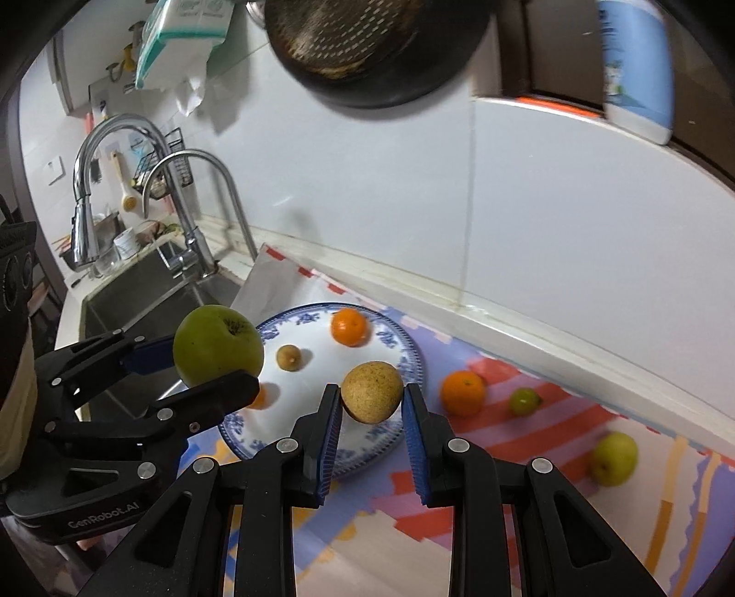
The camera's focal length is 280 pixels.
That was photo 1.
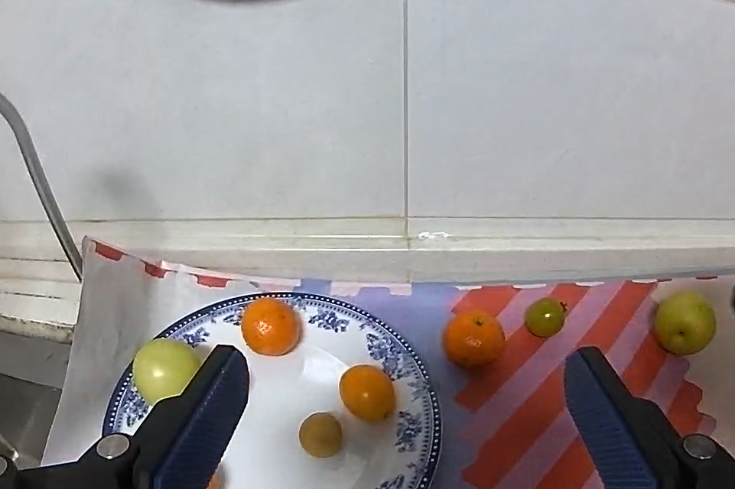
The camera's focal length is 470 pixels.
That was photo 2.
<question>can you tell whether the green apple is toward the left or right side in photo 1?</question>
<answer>left</answer>
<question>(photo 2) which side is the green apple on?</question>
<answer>right</answer>
